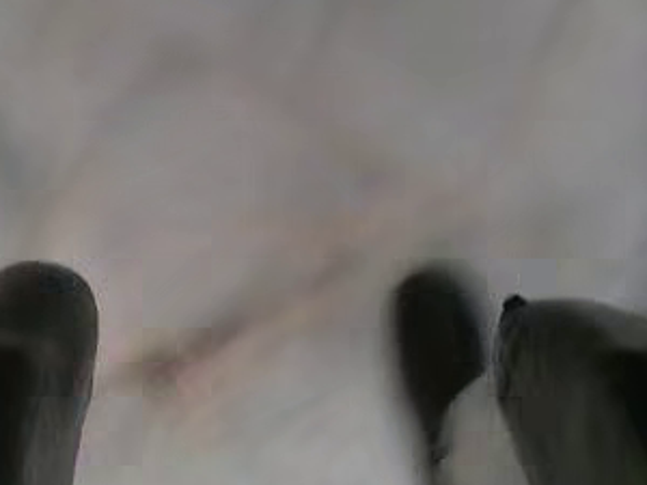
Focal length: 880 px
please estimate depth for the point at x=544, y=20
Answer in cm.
Roughly 63.0 centimetres from the viewpoint.
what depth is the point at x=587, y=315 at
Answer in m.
0.093 metres.
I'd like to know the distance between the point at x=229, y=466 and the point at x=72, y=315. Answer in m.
Close to 0.574 metres.
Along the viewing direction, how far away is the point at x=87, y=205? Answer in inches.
Somewhere near 25.0 inches.
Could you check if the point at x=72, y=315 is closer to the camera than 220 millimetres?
yes
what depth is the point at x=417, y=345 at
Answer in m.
The point at x=417, y=345 sits about 0.625 metres away.
